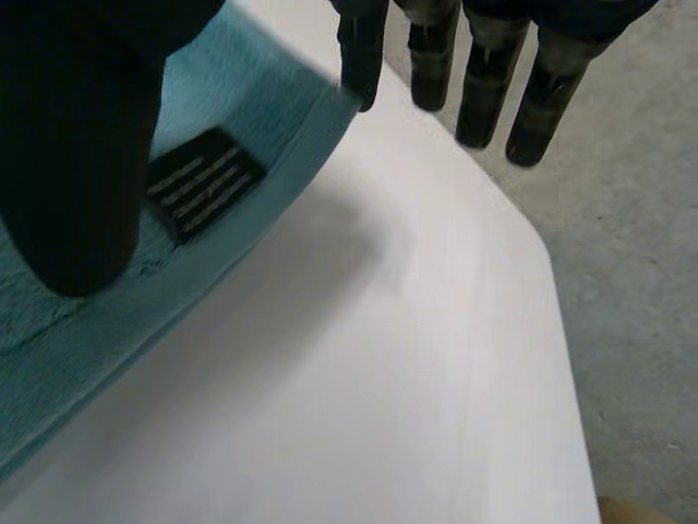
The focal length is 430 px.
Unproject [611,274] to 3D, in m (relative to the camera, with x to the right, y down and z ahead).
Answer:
(0.349, 0.021, 0.560)

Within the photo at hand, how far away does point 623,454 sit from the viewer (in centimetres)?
70.6

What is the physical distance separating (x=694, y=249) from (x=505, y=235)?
0.269 m

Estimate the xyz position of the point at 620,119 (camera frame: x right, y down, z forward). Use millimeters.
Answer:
(304, -154, 471)

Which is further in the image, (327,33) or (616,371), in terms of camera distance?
(616,371)

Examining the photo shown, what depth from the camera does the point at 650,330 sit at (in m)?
0.582

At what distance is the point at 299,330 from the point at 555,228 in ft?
1.592

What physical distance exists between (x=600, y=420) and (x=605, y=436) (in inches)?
1.43

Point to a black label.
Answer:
(203, 181)

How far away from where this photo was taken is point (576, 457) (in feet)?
0.924

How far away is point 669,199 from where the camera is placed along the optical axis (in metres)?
0.495

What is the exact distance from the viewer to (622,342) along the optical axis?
23.78 inches

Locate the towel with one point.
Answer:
(252, 98)

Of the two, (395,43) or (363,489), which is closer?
(363,489)

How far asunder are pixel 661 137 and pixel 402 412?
474 millimetres

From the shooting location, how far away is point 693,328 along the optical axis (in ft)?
1.845

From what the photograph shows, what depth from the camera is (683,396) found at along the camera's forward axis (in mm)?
618

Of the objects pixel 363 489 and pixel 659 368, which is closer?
pixel 363 489

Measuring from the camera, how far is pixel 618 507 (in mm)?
402
